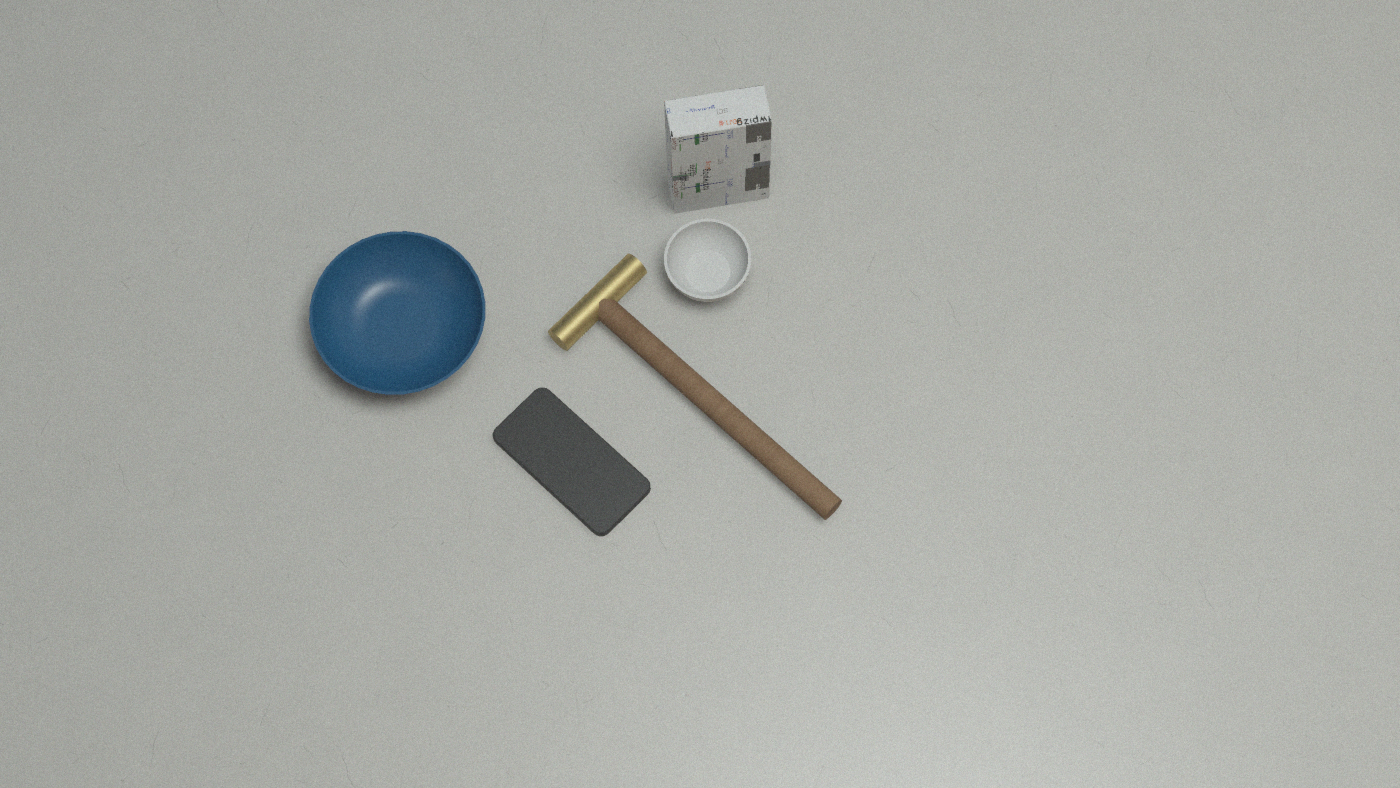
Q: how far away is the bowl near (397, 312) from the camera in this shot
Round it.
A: 2.7m
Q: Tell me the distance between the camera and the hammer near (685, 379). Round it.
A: 2.6m
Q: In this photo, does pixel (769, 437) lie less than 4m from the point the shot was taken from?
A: yes
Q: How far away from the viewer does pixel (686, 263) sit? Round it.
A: 2.7m
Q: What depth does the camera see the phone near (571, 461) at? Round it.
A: 2.6m
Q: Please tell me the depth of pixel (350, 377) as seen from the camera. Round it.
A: 2.6m
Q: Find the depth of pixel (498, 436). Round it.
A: 2.6m
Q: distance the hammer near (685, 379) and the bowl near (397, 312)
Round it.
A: 0.3m
